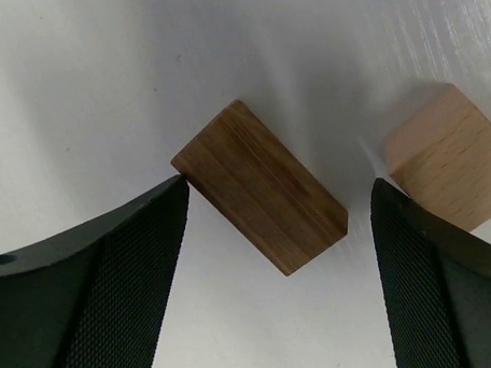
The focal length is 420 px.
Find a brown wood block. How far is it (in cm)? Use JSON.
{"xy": [261, 186], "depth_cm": 13.9}
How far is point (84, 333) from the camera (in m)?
0.078
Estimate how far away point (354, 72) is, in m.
0.137
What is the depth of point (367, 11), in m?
0.131
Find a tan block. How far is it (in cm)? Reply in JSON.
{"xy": [460, 156], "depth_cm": 11.6}
